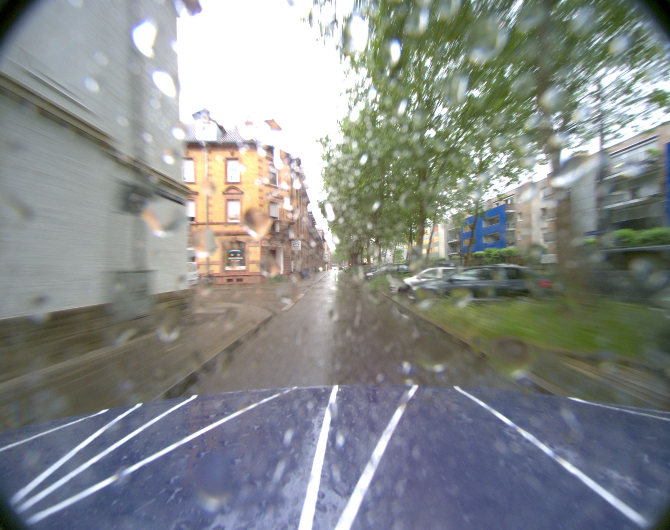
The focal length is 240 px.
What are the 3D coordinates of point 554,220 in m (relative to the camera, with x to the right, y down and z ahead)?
(4.61, -0.99, 4.98)

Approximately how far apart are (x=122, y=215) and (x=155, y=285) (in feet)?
7.84

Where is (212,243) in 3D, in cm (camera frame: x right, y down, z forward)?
(-1001, -195, 1894)

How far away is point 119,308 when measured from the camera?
441 centimetres

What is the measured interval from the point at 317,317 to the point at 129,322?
4693 millimetres

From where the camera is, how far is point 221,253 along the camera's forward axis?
19032 mm

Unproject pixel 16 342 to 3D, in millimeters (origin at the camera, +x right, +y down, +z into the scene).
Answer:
(-4079, 956, 2999)

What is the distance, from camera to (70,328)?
365 centimetres

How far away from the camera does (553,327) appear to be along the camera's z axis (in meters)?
5.22

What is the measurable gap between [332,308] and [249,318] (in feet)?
15.1

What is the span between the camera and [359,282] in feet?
88.4

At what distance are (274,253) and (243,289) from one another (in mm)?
5239

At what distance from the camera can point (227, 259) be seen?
20.1 m

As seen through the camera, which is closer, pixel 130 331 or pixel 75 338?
pixel 75 338

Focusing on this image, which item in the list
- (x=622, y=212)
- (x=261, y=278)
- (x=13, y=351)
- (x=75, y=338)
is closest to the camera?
(x=13, y=351)

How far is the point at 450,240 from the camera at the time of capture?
54755 mm

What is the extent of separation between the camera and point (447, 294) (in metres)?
7.81

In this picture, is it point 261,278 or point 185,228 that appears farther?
point 261,278

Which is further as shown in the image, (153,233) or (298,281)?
(298,281)

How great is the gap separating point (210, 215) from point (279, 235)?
5627mm

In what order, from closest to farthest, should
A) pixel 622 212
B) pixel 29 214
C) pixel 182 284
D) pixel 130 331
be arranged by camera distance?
pixel 29 214
pixel 130 331
pixel 182 284
pixel 622 212

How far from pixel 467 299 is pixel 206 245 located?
61.7 ft

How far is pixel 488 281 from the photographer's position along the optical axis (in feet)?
24.5
